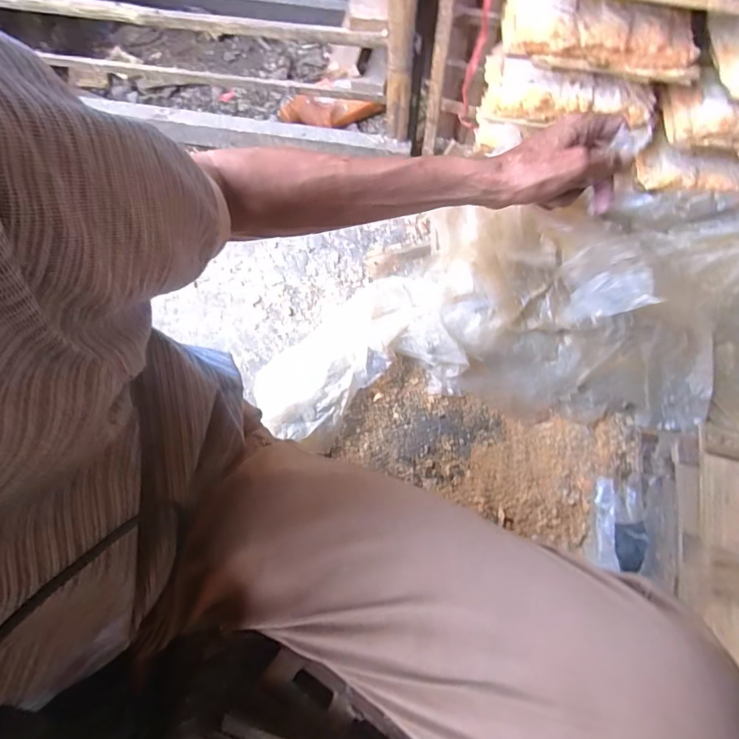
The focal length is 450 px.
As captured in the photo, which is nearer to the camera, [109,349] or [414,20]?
[109,349]

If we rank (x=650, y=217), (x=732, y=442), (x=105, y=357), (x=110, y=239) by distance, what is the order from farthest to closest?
(x=650, y=217) → (x=732, y=442) → (x=105, y=357) → (x=110, y=239)

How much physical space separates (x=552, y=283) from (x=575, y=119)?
32.8 centimetres

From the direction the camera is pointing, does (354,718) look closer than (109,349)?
No

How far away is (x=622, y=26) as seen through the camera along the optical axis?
1.614ft

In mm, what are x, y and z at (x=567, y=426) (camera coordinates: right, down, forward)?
(301, 86, 691)

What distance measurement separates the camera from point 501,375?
0.708 metres

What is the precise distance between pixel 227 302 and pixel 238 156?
17.04 inches

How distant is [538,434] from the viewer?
69.4 centimetres

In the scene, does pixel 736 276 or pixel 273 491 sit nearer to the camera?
pixel 273 491

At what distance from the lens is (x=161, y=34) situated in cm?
91.3

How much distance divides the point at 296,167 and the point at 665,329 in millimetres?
580

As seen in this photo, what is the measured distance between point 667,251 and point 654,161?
5.12 inches

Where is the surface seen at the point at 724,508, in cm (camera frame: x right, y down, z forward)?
(36.5, 14.2, 46.9)

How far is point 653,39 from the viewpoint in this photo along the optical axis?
1.622 ft

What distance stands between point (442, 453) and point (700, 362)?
396 millimetres

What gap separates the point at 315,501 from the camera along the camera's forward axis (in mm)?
326

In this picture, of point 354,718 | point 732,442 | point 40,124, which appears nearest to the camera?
point 40,124

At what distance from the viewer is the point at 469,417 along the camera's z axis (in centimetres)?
70.8

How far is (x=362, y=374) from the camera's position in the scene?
0.693 metres

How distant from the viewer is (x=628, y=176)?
2.185 feet

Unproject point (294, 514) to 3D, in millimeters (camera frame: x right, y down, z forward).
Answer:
(-52, 101, 325)

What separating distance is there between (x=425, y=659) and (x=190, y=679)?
0.498 m
